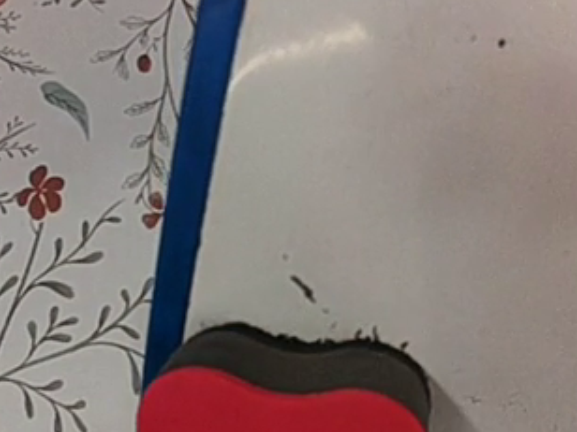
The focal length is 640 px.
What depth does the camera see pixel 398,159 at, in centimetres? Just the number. 7.7
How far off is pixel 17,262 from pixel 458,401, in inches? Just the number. 6.7
